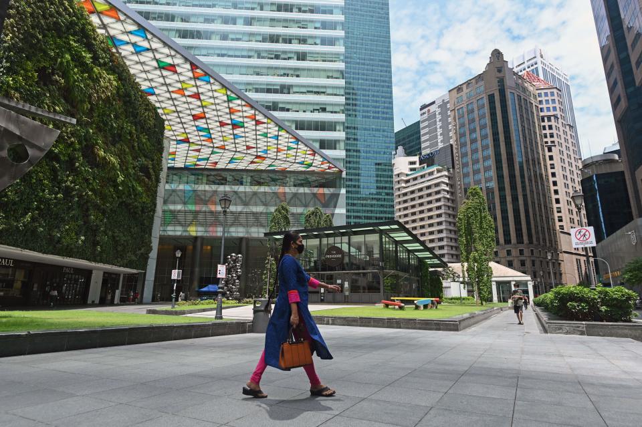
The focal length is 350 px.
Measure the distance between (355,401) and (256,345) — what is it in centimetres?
563

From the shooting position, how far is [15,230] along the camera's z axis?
18.4 m

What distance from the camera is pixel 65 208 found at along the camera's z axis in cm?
2111

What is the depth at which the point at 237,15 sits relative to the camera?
66.1 m

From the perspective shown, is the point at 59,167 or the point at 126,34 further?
the point at 126,34

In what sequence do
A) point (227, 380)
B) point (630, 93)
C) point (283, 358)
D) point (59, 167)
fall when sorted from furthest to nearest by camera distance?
point (630, 93), point (59, 167), point (227, 380), point (283, 358)

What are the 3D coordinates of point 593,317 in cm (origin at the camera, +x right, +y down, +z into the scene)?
(982, 376, 1248)

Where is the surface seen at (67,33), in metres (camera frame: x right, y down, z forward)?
(-15.54, -11.05, 21.27)

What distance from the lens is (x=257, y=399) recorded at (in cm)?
378

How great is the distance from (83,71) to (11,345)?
72.7 ft

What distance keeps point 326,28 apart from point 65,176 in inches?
2303

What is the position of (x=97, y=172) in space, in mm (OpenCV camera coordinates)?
(-15168, -2766, 23484)

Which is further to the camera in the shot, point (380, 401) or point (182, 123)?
point (182, 123)

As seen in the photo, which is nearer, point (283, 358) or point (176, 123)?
point (283, 358)

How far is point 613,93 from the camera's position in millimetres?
59594

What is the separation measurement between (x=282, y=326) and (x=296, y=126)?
5711cm

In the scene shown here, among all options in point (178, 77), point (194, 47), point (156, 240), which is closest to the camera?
point (178, 77)

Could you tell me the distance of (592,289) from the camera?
12.3 m

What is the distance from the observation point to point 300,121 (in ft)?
194

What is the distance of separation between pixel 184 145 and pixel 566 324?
153 ft

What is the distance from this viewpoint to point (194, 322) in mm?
11227

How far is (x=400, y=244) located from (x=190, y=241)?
108 feet

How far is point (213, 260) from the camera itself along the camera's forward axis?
180 ft
